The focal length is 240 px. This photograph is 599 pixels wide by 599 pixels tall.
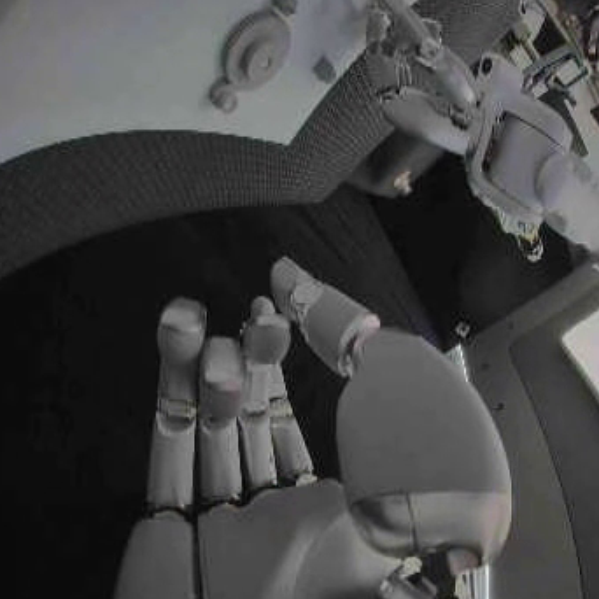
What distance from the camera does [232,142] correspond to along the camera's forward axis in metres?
0.256

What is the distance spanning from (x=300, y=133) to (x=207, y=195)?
0.514 ft

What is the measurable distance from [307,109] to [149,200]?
0.217 m

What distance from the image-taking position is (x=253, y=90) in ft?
0.652

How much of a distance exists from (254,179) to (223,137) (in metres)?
0.129

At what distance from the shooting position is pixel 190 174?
0.810ft

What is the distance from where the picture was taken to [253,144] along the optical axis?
287mm

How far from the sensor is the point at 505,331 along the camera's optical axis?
207.4 cm

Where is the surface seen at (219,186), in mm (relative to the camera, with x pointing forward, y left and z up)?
(311, 111, 128)

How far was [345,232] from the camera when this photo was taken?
7.001ft

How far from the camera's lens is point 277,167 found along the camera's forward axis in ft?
1.249

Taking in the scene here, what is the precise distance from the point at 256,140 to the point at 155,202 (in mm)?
139

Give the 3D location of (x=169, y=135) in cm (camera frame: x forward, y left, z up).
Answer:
(18.2, 11.9, 12.3)

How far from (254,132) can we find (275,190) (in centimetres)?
19.0

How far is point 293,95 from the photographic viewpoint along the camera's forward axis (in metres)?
0.249

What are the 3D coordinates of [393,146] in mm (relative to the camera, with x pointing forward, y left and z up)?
(1324, -569, 795)

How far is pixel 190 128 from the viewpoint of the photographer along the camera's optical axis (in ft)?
0.627
